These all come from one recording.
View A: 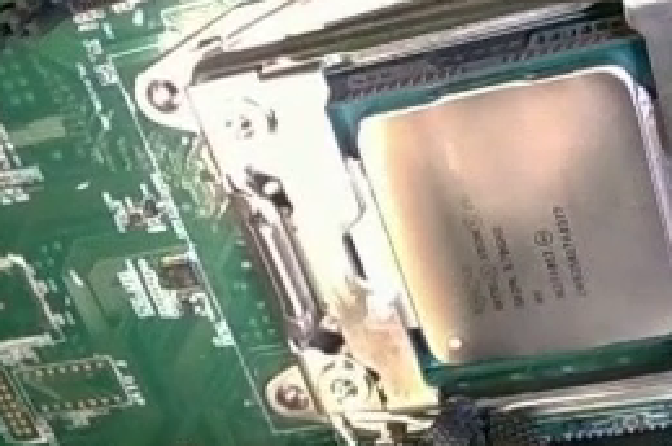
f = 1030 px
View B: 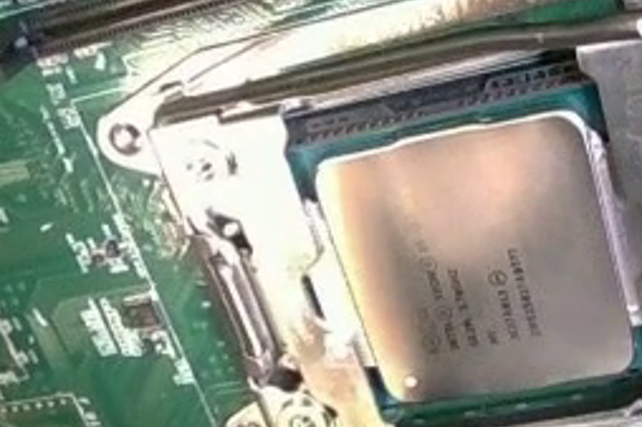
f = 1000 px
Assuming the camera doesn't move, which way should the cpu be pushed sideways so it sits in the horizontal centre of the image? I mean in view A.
left
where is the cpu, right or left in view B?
right
